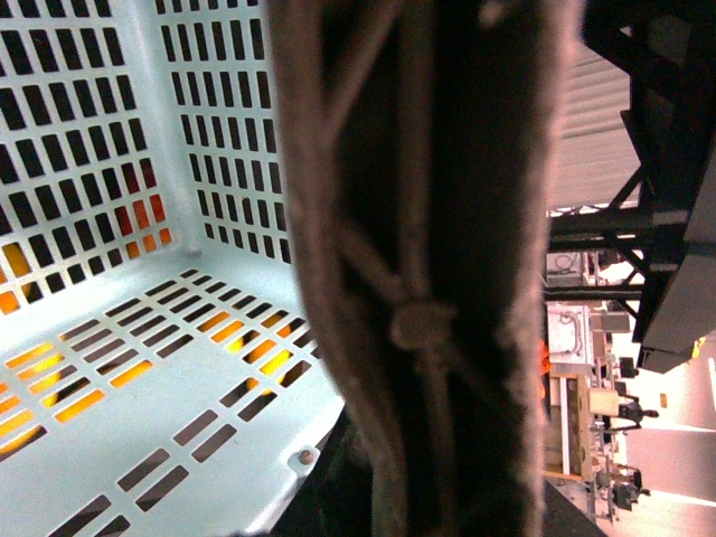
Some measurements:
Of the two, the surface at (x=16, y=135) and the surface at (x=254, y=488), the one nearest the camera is the surface at (x=254, y=488).
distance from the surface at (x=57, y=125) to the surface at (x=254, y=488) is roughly 0.233 meters
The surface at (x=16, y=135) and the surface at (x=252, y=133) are 0.129 meters apart.
